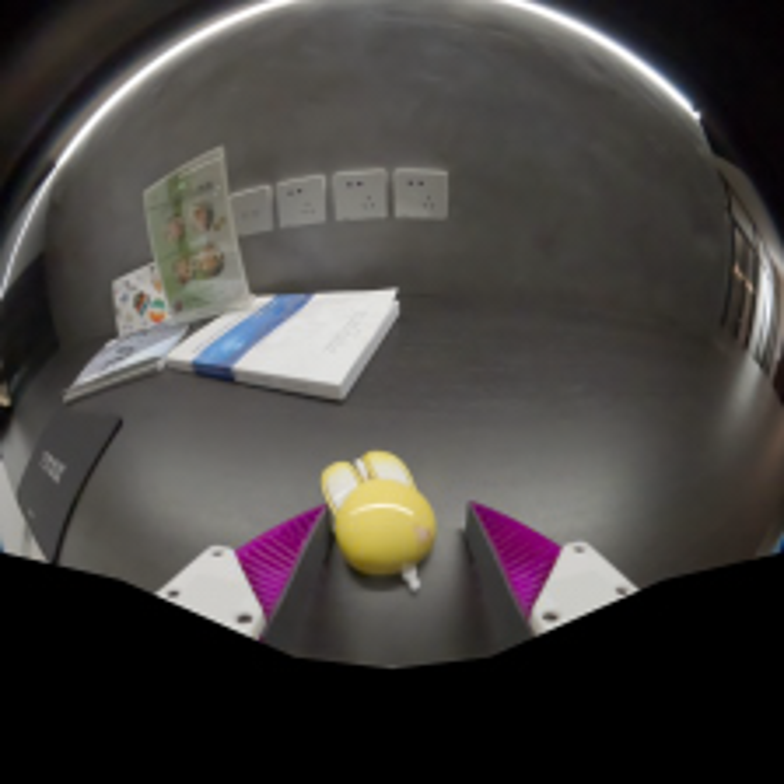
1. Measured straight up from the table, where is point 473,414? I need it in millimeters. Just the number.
0
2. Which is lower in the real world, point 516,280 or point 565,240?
point 516,280
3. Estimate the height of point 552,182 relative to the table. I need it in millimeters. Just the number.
247
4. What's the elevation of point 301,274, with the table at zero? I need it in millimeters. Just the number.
52
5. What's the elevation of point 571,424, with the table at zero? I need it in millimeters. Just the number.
0
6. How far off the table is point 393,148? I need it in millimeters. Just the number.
277
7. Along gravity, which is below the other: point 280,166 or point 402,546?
point 402,546
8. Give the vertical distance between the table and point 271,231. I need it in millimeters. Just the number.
143
